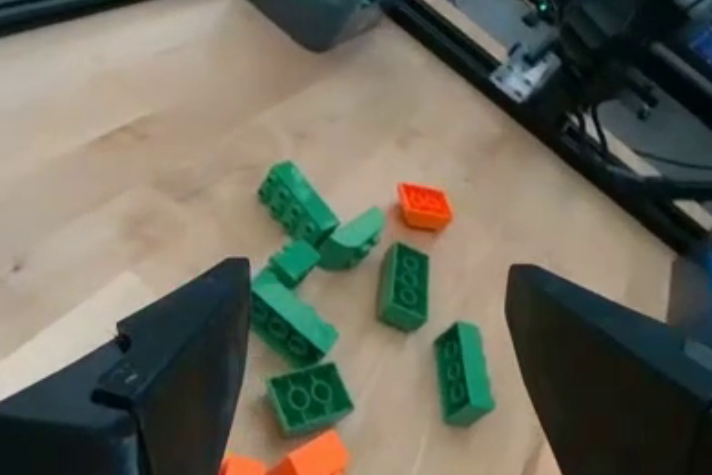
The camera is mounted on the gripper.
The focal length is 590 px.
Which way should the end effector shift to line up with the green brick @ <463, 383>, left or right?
Right

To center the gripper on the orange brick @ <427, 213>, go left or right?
Right

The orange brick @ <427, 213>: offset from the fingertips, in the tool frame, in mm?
Right by 75 mm, down by 132 mm and forward by 374 mm

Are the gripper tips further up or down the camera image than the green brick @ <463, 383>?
Up

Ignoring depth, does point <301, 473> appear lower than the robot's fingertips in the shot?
Yes

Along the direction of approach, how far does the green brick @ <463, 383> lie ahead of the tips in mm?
237 mm

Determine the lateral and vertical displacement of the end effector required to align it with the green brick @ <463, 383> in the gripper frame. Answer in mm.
Right by 83 mm and down by 202 mm

